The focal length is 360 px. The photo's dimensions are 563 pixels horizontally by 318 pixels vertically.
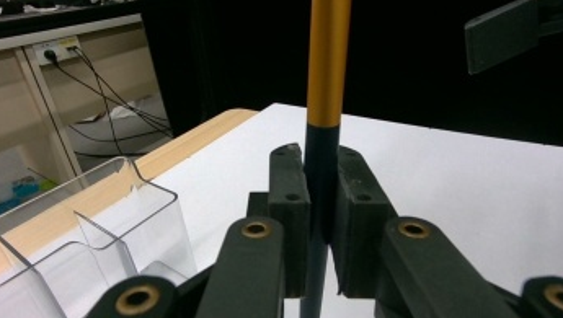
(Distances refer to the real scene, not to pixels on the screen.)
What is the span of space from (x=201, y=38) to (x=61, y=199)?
119.5 centimetres

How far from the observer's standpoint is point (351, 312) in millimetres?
245

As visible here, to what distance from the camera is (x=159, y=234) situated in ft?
0.73

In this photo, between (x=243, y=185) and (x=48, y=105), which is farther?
(x=48, y=105)

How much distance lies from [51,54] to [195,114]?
0.58 m

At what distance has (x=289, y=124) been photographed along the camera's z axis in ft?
1.70

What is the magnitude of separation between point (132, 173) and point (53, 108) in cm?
142.8

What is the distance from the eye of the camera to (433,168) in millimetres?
391

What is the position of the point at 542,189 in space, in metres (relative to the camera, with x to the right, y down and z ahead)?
(0.255, 0.030, 0.343)

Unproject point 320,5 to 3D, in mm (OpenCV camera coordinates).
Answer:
(7, -28, 64)

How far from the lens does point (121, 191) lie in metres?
0.26

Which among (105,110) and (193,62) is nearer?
(193,62)

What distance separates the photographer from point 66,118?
147.8 centimetres

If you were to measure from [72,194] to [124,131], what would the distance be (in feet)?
6.84

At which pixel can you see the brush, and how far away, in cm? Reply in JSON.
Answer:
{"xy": [328, 44], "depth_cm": 6.6}

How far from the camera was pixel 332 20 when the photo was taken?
0.211 ft

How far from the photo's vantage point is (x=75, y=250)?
0.584 ft

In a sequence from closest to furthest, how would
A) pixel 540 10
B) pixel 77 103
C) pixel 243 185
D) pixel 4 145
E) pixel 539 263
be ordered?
pixel 540 10
pixel 539 263
pixel 243 185
pixel 4 145
pixel 77 103
